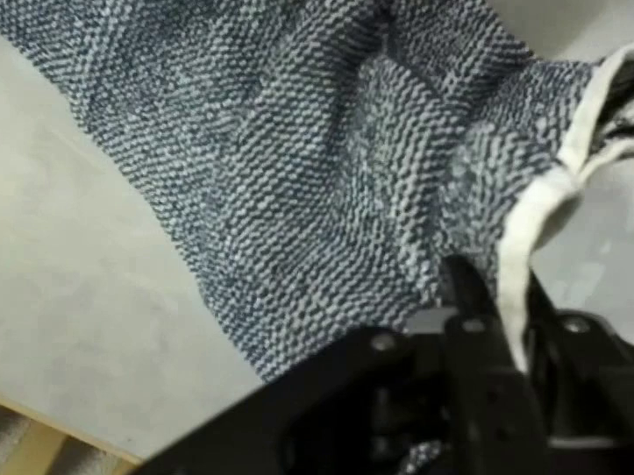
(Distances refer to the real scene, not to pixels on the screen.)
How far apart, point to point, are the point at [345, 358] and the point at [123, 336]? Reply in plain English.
It's about 260 millimetres.
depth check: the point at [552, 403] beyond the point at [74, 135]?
nope
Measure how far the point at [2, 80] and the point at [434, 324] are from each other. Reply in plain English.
Around 242 millimetres, point to point.
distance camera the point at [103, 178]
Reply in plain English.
308 millimetres.
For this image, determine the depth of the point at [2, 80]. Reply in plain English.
294 millimetres or so.
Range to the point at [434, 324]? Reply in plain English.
That's 137 millimetres.
